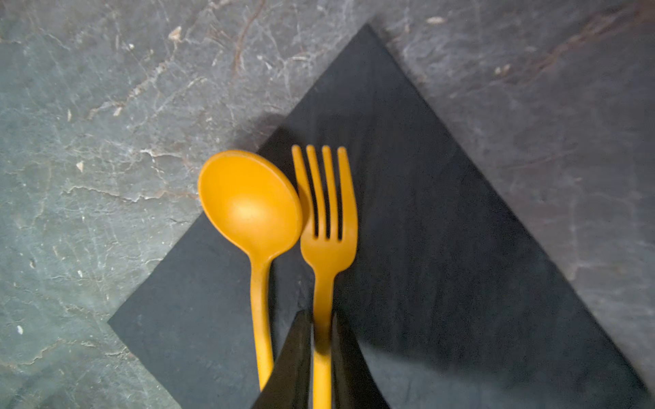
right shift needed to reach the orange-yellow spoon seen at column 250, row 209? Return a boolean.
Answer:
False
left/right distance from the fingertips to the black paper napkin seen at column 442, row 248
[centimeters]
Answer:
Right 4.5 cm.
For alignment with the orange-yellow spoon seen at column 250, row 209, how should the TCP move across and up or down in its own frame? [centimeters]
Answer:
Left 2.6 cm; up 4.4 cm.
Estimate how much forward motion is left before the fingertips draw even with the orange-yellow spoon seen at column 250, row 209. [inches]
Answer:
0.6 in.
